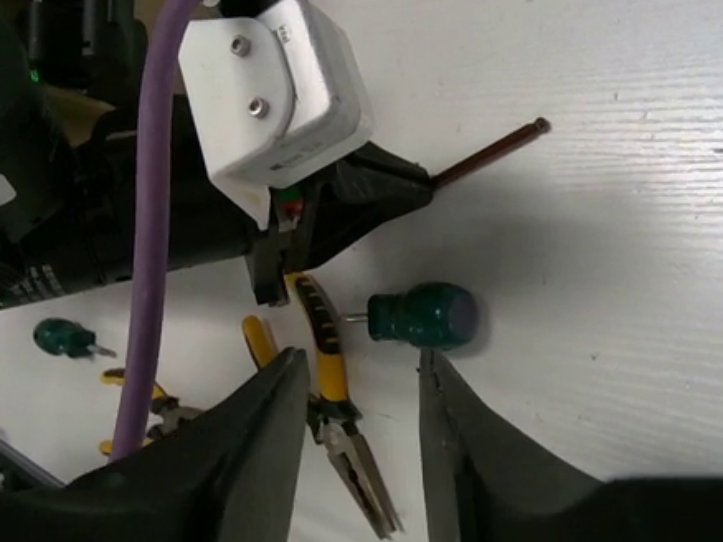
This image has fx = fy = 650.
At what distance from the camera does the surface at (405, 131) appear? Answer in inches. 14.1 in
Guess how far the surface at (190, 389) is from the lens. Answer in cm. 48.1 cm
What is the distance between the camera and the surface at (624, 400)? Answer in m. 0.268 m
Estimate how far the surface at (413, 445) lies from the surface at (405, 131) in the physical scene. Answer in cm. 17.0 cm
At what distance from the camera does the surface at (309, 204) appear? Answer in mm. 238 mm
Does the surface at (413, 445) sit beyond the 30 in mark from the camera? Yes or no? No
